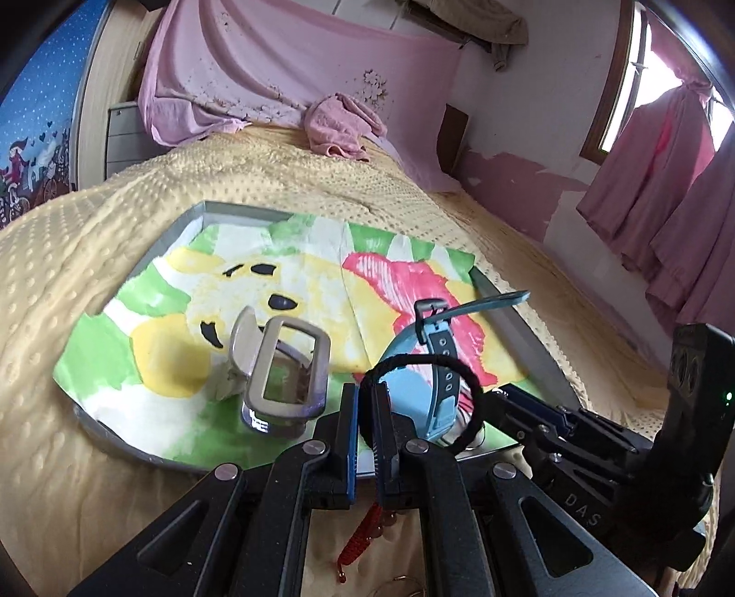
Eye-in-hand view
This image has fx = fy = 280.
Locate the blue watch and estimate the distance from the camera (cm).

(445, 383), 13.4cm

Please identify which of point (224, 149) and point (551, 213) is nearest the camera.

point (224, 149)

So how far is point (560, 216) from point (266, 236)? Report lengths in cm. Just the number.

121.2

